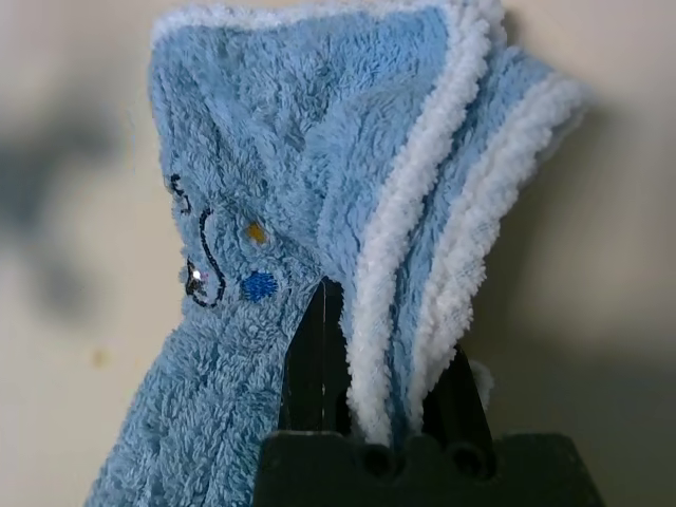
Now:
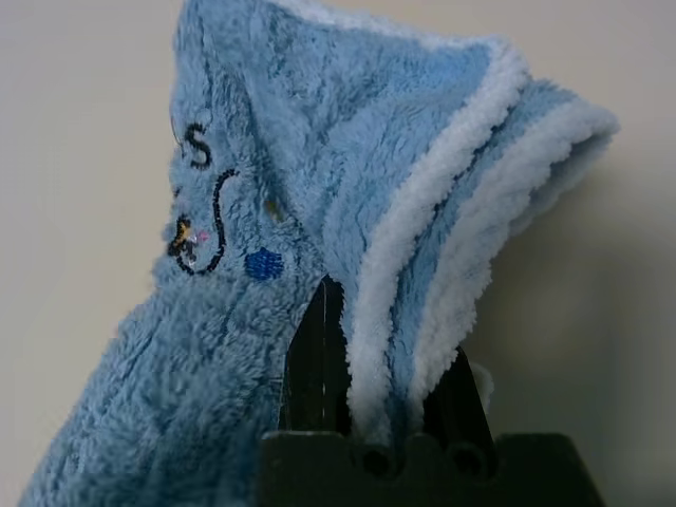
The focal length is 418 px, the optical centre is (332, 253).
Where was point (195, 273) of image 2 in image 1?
moved
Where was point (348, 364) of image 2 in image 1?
moved
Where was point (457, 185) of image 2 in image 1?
moved
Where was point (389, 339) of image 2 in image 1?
moved
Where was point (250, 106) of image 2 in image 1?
moved
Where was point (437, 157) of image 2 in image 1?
moved
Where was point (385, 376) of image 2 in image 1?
moved
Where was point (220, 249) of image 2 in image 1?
moved
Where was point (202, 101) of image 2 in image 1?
moved
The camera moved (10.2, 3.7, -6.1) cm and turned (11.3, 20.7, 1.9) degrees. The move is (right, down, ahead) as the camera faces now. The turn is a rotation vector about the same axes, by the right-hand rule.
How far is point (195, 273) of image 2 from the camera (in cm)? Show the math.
Match in image 1: it moved, so can't triangulate
Depth by eye: about 12.0 cm
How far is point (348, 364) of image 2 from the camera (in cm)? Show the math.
Match in image 1: it moved, so can't triangulate
Depth by eye: about 8.9 cm
